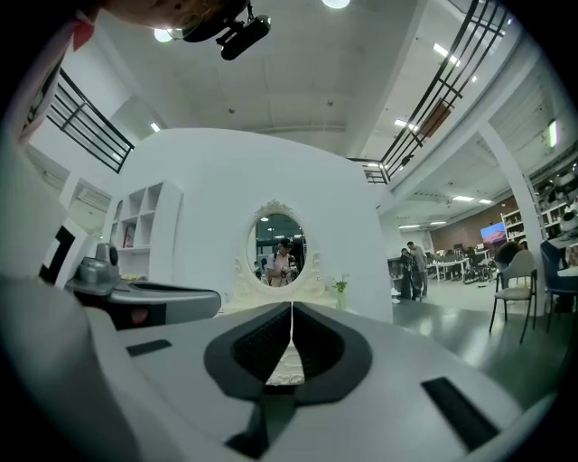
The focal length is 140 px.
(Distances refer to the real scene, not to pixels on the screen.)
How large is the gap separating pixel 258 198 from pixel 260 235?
308mm

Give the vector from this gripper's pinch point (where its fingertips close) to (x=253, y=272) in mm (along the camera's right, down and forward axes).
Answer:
(-285, 236, 857)

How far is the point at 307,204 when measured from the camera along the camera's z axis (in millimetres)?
1084

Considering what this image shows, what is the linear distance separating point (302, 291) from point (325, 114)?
5.215 metres

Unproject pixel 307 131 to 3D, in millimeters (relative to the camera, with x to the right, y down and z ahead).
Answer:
(523, -3669, 4225)

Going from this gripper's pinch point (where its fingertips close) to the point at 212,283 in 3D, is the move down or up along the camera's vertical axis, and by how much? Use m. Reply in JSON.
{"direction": "down", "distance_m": 0.333}

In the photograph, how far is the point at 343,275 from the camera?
0.835 m

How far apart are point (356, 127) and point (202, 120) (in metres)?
5.099

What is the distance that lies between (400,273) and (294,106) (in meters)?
5.941

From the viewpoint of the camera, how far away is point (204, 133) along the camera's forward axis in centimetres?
137.2

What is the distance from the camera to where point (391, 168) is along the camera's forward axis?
2992mm

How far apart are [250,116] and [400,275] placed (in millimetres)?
6664

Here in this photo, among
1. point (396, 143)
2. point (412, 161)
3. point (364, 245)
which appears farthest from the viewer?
point (396, 143)

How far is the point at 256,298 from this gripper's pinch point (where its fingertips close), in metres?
0.911

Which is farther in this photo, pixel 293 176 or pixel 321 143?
pixel 321 143

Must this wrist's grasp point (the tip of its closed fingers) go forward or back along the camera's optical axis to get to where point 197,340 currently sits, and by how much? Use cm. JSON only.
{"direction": "back", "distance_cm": 6.0}

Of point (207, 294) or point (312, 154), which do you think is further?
point (312, 154)

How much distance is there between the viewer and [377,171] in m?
3.074

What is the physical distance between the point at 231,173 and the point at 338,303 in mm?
1412

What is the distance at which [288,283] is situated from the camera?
92.2cm

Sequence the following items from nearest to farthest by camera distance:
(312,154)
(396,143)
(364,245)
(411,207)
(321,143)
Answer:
(364,245) → (312,154) → (396,143) → (411,207) → (321,143)

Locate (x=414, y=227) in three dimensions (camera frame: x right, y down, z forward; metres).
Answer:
(4.382, -0.187, 3.934)

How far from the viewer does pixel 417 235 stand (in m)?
3.884

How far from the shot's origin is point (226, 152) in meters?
1.255

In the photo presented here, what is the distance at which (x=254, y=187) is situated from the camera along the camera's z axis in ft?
3.677

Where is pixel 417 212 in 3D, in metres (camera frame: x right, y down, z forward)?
(4.112, -0.679, 3.544)

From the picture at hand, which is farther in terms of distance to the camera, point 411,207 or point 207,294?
point 411,207
